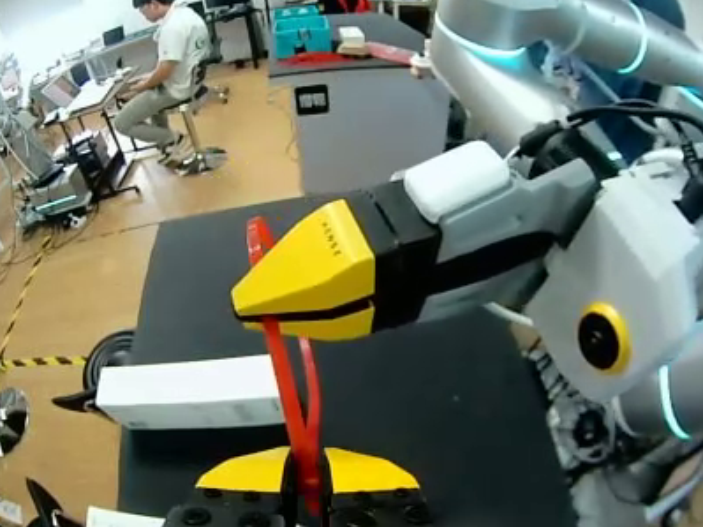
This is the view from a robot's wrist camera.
| nearer to lens (the surface at 122,30 / the surface at 138,305) | surface at 138,305 |
| the surface at 46,360 z distance from camera (m) | 1.38 |
| Euclidean the surface at 46,360–the surface at 573,295 (m) | 2.09 |
| the surface at 113,89 distance from viewpoint (m) | 1.87 |
| distance the surface at 122,30 to the surface at 55,141 (m) | 1.81 |
| camera-to-surface at 573,295 distance (m) | 0.13 |
